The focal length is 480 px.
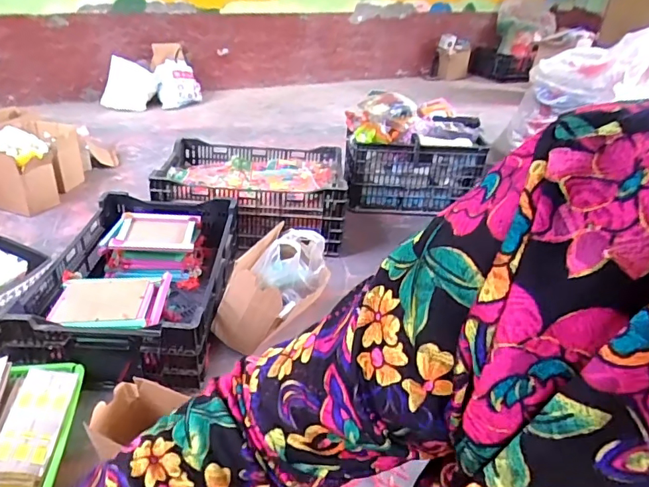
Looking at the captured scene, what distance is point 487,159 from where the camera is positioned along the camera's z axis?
1829 millimetres

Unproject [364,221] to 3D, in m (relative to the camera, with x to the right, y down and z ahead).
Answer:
(0.145, -0.080, 1.818)

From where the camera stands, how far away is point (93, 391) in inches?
38.69

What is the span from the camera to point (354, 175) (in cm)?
181.4

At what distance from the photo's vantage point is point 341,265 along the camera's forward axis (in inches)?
59.73

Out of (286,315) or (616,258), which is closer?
(616,258)

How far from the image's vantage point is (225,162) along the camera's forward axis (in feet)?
5.77

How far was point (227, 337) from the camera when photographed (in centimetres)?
113.1

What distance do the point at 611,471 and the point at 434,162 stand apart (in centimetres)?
169.2

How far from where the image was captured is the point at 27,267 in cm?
107.2

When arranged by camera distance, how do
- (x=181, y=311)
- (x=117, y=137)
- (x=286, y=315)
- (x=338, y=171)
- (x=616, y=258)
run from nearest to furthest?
(x=616, y=258)
(x=286, y=315)
(x=181, y=311)
(x=338, y=171)
(x=117, y=137)

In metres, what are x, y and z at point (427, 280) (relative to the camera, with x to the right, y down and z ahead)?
(0.046, 0.017, 0.220)

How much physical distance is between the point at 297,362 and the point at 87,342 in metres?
0.82

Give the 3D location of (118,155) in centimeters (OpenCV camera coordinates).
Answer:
(-102.8, -43.8, 233.1)

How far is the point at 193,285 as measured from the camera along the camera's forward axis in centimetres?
133.5

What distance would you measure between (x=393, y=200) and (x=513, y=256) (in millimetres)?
1723

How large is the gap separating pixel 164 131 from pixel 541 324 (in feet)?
9.33

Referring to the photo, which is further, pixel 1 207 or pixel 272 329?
pixel 1 207

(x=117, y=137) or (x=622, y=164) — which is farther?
(x=117, y=137)

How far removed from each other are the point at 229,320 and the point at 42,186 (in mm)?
1108

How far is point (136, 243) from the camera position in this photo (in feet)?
4.21

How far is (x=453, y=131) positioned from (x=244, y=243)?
88.6cm

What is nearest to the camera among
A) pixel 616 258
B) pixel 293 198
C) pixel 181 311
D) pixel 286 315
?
pixel 616 258
